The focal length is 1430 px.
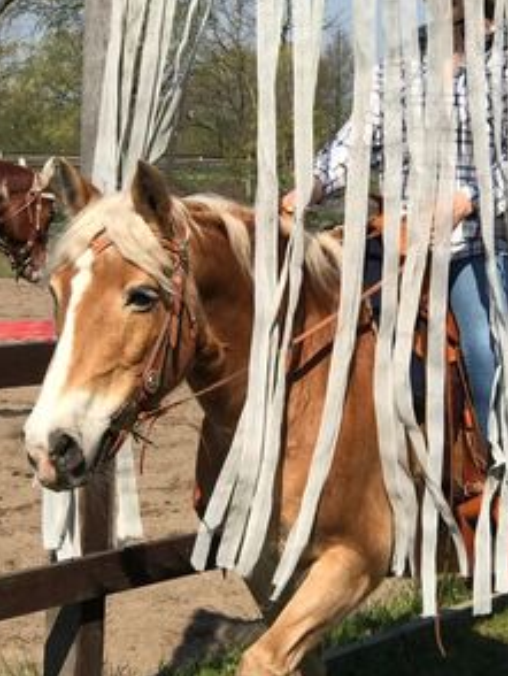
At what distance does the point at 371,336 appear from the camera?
12.5ft

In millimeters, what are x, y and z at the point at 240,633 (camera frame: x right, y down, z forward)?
(-54, 1176, 5696)

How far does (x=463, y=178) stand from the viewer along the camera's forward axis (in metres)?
3.88

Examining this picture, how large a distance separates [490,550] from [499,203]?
95cm

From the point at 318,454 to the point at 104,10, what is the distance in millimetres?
1458

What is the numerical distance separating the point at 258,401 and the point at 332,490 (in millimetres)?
328

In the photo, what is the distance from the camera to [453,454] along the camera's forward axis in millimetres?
3934

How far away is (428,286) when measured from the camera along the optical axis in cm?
392

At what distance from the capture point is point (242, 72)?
13.7 ft

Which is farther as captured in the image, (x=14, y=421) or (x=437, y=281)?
(x=14, y=421)

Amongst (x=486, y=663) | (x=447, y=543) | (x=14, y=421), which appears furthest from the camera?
(x=14, y=421)

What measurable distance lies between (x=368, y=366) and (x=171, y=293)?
0.68 meters

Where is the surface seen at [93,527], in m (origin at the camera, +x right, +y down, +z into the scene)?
(-0.48, 0.57, 4.29)

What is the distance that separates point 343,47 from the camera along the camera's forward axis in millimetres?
3909

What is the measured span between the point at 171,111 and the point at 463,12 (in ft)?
2.75

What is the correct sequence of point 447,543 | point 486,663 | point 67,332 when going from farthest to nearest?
point 486,663 → point 447,543 → point 67,332

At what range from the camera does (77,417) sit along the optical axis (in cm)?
312

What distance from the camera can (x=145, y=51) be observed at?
3821mm

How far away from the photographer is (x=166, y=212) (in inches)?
133

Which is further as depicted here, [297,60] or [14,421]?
[14,421]

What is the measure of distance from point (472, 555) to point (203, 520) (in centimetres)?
84

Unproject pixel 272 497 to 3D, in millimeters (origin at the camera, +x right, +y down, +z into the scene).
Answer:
(46, 395, 3536)

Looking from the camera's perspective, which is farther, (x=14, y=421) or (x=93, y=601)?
(x=14, y=421)
